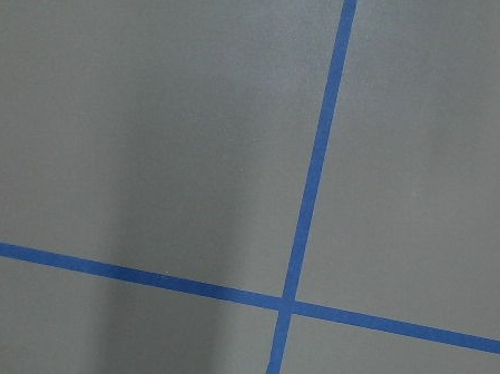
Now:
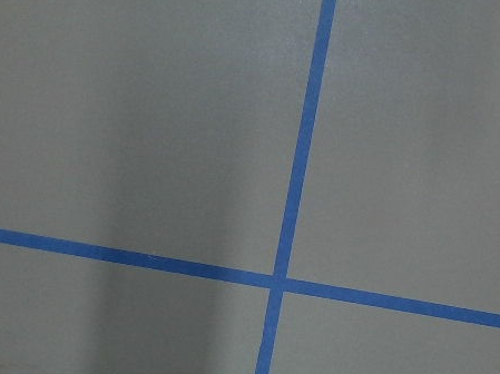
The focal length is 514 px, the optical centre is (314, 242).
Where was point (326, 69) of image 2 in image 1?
[339, 99]
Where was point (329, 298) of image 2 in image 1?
[335, 322]
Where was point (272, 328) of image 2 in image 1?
[279, 350]
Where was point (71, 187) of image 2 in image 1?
[88, 207]
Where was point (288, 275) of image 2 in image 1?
[297, 298]
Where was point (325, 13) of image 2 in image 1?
[339, 45]
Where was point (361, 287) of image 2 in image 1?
[367, 311]
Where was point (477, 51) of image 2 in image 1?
[485, 86]
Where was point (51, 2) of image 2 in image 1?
[74, 27]
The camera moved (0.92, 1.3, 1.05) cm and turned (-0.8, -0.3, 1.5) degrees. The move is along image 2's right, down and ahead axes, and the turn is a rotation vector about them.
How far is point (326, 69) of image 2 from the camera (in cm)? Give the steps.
Same point in image 1: (339, 99)
Lens distortion: small
With the camera's turn undone = (339, 99) rotated by (0.8, 0.3, -1.5) degrees = (338, 91)
Shift in y = 91 - 69 = 22 px
Pixels from centre = 91 - 242 = -151 px
Depth = (focal length * move down - pixels from centre * move ahead) / shift = (514 * 1.3 - (-151) * 1.05) / 22 = (668.2 - (-158.55)) / 22 = 826.75 / 22 = 37.6 cm
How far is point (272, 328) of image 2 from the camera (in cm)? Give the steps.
Same point in image 1: (279, 350)
Lens distortion: small
With the camera's turn undone = (279, 350) rotated by (0.8, 0.3, -1.5) degrees = (285, 343)
Shift in y = 343 - 328 = 15 px
Pixels from centre = 343 - 242 = 101 px
Depth = (focal length * move down - pixels from centre * move ahead) / shift = (514 * 1.3 - 101 * 1.05) / 15 = (668.2 - 106.05) / 15 = 562.15 / 15 = 37.5 cm
